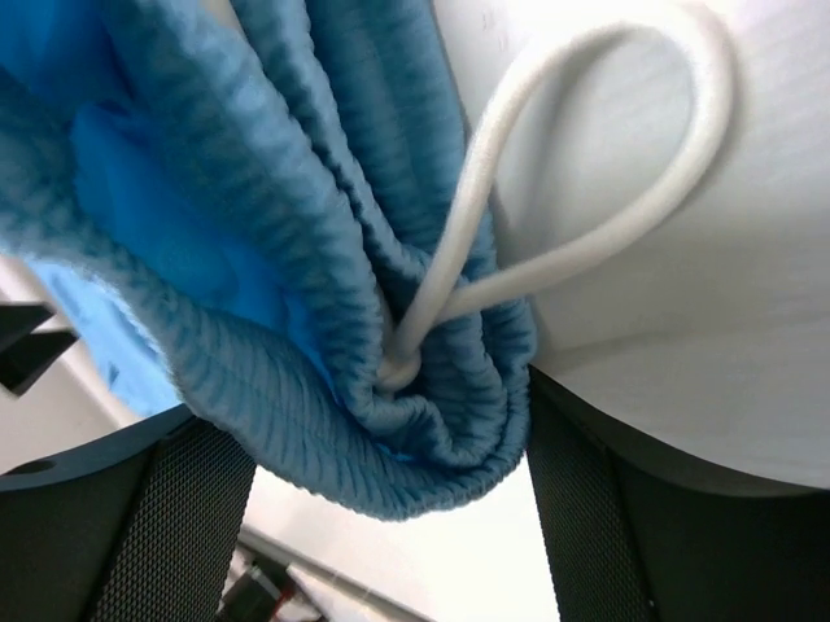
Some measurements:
**Question:** In the left-right direction, how far is the white drawstring at [693, 31] from the fingers (centimeters)? Format: JSON Positive means left.
**Answer:** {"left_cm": -4.9}

**Question:** So how far away from us is the white drawstring at [693, 31] in this picture (centimeters)? Format: JSON
**Answer:** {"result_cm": 7.8}

